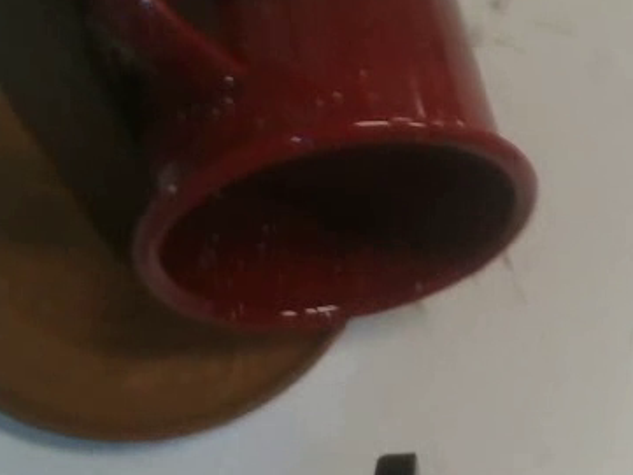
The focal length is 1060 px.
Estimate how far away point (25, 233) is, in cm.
33.8
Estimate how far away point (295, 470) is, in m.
0.33
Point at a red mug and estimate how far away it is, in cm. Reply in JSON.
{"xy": [339, 177], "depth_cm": 32.1}
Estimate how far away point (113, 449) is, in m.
0.33
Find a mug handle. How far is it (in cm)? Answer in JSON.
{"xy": [128, 9], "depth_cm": 21.0}
